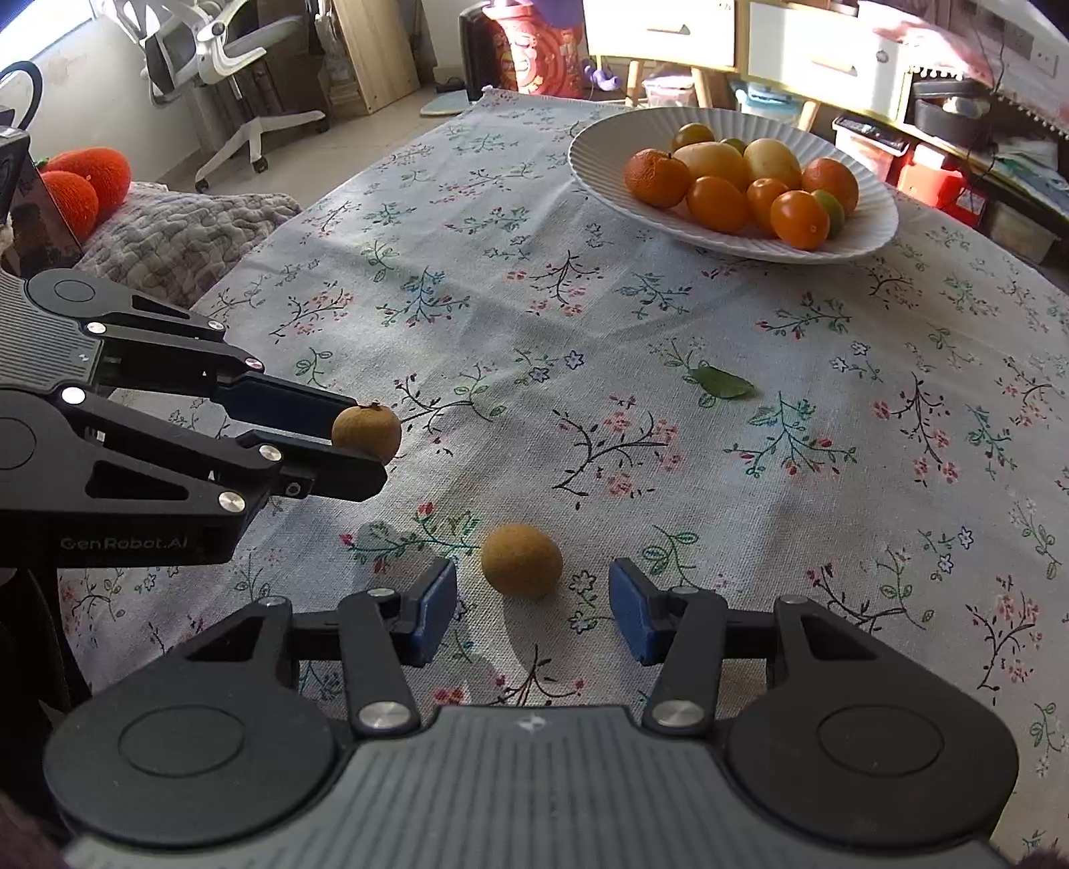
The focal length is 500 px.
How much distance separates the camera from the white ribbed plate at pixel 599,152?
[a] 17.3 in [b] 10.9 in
[b]
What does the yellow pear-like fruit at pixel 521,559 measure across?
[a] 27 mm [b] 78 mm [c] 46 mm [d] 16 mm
[a]
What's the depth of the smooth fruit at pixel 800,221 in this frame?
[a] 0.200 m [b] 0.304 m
[a]
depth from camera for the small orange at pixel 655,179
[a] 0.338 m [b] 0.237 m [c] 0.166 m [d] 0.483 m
[b]
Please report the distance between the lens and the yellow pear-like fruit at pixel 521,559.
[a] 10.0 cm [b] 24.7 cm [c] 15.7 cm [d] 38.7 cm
[c]
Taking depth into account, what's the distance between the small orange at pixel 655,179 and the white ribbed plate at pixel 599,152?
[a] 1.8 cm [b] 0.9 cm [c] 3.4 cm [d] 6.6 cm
[d]
